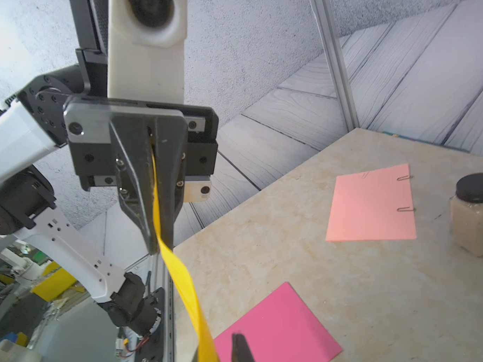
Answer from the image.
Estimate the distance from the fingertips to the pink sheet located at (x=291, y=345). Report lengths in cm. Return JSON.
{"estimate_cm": 33.1}
